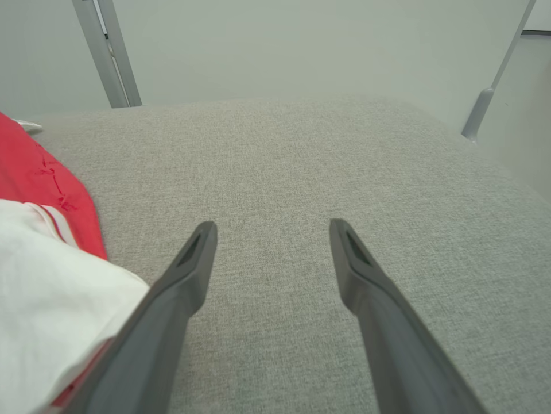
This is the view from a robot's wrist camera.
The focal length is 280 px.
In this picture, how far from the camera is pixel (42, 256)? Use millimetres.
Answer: 132 mm
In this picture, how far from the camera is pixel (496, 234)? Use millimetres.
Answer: 215 mm
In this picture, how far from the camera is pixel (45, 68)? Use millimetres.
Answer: 580 mm
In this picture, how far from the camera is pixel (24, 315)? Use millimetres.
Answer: 127 mm
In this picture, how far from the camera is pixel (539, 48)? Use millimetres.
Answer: 2759 mm
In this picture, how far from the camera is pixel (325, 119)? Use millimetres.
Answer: 344 mm
